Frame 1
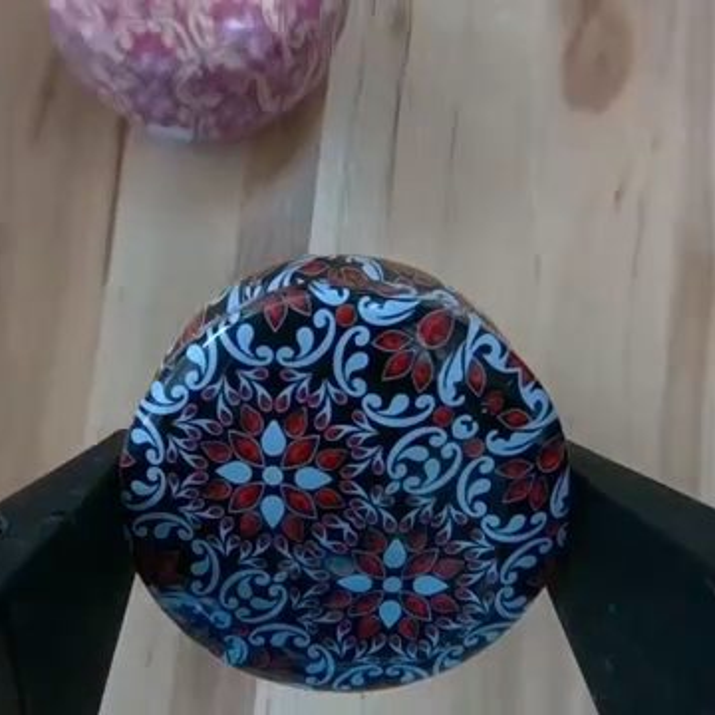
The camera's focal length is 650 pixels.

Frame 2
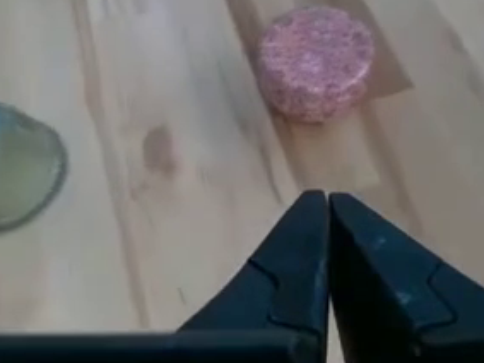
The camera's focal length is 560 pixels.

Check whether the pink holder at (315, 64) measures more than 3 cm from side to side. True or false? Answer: True.
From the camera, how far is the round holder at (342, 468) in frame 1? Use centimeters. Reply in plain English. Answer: 8.2 cm.
